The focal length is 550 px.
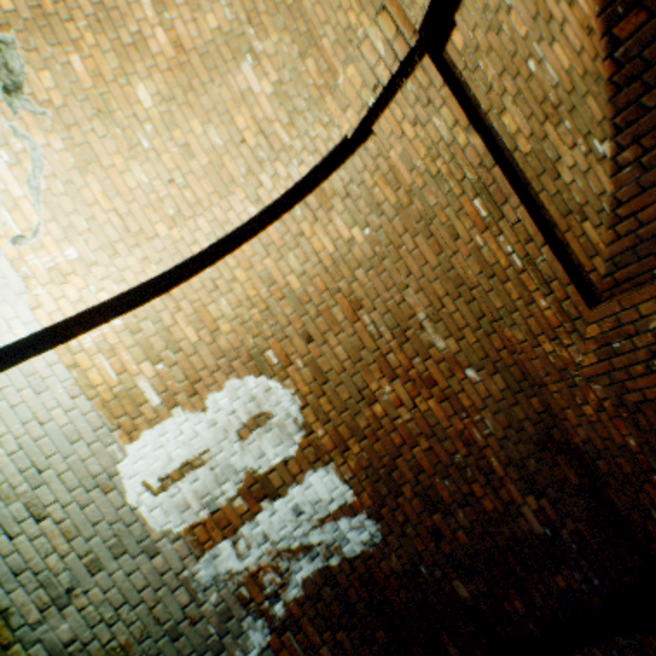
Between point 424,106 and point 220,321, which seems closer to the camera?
point 424,106

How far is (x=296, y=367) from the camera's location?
5.14 meters

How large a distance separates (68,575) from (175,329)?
81.2 inches

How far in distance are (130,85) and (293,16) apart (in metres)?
1.60

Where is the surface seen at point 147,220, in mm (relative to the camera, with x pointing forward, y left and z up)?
(5219, 1561, 943)

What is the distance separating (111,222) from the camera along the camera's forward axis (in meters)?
5.16

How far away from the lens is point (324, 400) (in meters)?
5.12

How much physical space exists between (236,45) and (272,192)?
4.15ft

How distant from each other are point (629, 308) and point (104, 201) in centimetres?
437

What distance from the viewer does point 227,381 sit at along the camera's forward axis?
5100 mm

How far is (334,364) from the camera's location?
511 cm

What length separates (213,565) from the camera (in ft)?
15.3

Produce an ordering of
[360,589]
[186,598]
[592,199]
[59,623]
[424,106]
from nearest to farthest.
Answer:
[592,199], [424,106], [59,623], [186,598], [360,589]

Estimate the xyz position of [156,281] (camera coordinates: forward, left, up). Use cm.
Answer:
(509, 146, 40)

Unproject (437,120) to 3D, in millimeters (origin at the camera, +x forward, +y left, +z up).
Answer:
(3829, -772, 1436)

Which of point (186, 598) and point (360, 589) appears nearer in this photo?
point (186, 598)

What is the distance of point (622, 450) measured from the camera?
12.6 feet

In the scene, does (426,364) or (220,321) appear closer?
(426,364)

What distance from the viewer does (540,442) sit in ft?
14.7

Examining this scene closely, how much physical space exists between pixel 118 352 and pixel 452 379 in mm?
2854

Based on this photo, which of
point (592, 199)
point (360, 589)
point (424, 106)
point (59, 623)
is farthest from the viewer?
point (360, 589)

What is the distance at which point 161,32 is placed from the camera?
5055 millimetres

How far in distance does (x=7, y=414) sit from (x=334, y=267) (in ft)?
9.16
